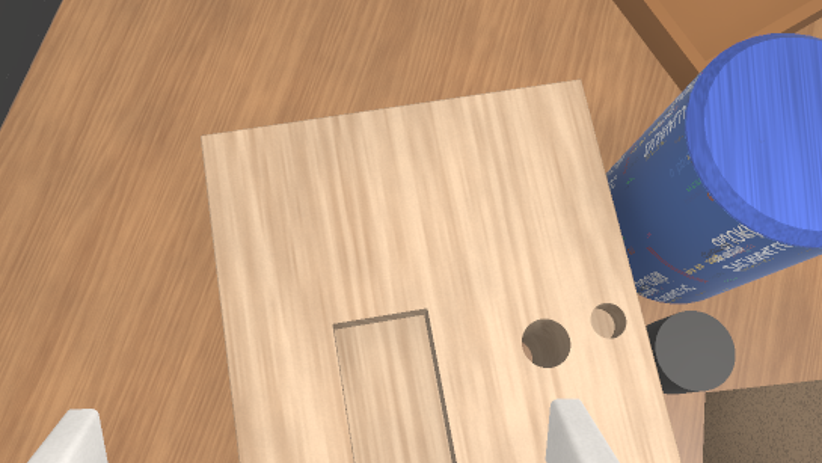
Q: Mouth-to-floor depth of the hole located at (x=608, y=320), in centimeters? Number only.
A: 1.3
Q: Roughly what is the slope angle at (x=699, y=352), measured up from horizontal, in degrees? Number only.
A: 0
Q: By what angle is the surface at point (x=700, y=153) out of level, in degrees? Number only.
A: 46
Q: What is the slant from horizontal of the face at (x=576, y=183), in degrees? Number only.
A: 0
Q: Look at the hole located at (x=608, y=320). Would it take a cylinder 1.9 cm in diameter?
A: No.
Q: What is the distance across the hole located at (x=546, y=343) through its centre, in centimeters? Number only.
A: 1.8
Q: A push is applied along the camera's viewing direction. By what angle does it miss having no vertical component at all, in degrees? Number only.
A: 74
